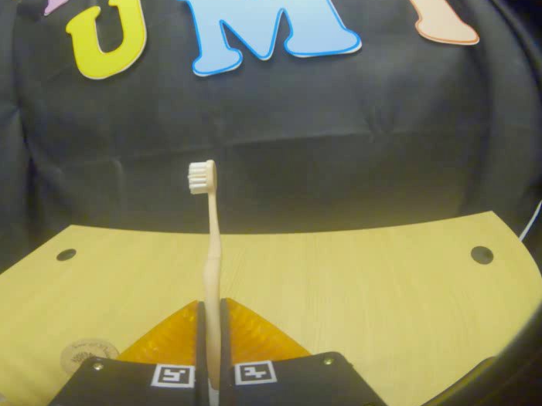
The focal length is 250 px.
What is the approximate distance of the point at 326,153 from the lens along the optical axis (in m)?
0.479

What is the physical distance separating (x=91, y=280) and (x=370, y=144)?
0.595 metres

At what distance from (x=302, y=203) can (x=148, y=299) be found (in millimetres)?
364

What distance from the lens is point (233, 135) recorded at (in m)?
0.510

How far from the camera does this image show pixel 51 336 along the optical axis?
0.202 m

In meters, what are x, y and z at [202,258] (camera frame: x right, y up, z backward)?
(-0.117, -0.114, -0.420)

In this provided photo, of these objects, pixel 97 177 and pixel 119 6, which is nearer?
pixel 119 6

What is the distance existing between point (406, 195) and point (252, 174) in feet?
1.111

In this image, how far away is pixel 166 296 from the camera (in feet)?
1.071

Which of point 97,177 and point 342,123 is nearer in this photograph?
point 342,123

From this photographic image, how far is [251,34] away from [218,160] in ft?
1.090

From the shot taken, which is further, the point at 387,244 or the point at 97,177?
the point at 97,177

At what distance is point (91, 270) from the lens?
370 millimetres

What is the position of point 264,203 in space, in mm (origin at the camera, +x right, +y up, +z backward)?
(-13, -1, -554)

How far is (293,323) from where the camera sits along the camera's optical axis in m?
0.280

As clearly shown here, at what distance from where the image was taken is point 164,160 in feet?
1.868

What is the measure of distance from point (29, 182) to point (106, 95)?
1.924ft

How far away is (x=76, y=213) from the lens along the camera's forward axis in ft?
2.193

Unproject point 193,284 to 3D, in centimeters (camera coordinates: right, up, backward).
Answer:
(-11.3, -14.6, -35.6)

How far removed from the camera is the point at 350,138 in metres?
0.455

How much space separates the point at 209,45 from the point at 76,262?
2.012 ft
